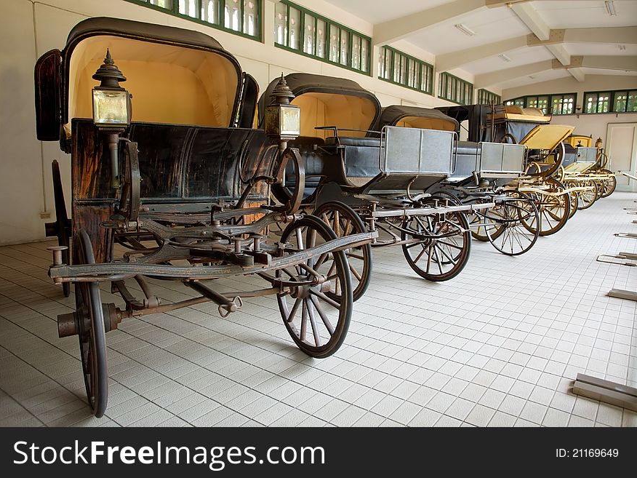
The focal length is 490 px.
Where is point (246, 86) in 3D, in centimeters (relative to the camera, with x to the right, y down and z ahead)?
(-59, -125, 405)

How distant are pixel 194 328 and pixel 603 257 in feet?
16.5

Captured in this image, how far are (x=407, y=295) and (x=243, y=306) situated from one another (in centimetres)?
138

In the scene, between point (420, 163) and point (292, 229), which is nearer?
point (292, 229)

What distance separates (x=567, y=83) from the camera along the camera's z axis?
2130 centimetres

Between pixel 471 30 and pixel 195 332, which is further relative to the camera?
pixel 471 30

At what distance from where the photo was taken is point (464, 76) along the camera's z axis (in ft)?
62.0

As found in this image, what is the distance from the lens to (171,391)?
2.37m

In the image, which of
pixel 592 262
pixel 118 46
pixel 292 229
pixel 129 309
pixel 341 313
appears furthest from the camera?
pixel 592 262

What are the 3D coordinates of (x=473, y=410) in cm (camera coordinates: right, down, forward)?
(69, 77, 220)

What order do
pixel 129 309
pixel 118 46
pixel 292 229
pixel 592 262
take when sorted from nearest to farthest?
1. pixel 129 309
2. pixel 292 229
3. pixel 118 46
4. pixel 592 262

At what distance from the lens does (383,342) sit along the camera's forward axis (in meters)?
3.04

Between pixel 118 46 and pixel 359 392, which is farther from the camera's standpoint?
pixel 118 46

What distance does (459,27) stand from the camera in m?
13.8

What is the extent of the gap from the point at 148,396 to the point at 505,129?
5.95 meters

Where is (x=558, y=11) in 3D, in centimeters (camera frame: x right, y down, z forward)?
(636, -602, 1304)

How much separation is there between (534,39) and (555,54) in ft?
10.4

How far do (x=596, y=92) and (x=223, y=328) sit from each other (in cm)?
2268

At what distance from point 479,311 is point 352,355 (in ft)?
4.42

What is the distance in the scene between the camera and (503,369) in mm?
2662

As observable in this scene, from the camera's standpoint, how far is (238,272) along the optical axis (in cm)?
213

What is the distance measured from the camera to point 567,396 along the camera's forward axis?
2.36m

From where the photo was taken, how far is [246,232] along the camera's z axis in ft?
9.77
